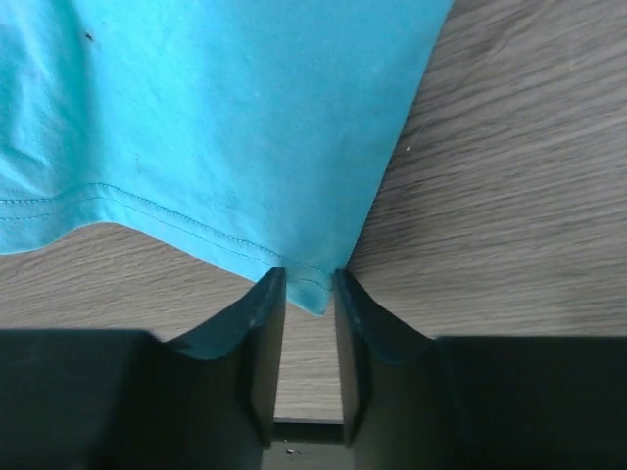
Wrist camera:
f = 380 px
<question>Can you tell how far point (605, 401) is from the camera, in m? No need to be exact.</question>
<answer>0.03 metres.</answer>
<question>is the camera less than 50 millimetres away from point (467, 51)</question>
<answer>No.</answer>
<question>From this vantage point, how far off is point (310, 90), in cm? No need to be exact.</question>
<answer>11 centimetres.</answer>
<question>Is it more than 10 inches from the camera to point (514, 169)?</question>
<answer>No.</answer>
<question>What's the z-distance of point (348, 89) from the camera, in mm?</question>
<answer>111 millimetres.</answer>
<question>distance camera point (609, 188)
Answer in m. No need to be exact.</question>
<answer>0.11 metres.</answer>
